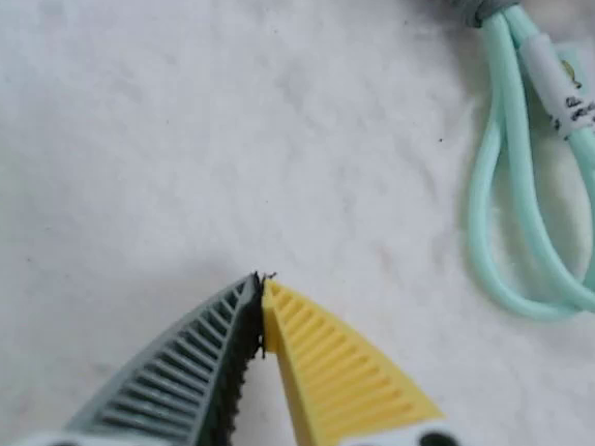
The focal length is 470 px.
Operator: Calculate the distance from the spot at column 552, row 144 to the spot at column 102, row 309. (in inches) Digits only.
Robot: 6.0
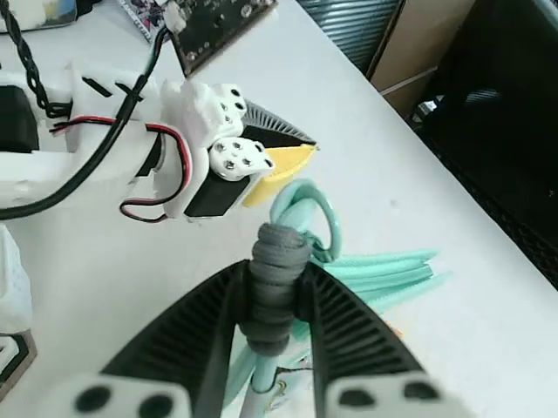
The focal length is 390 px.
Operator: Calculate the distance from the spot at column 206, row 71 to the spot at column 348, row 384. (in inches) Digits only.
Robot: 17.7
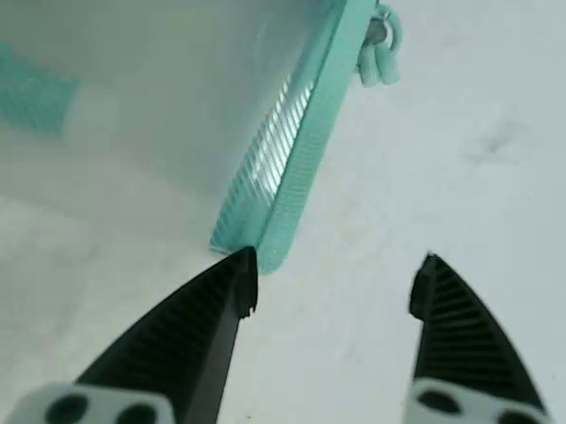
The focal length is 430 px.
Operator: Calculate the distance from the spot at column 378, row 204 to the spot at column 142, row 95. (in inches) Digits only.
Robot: 4.2
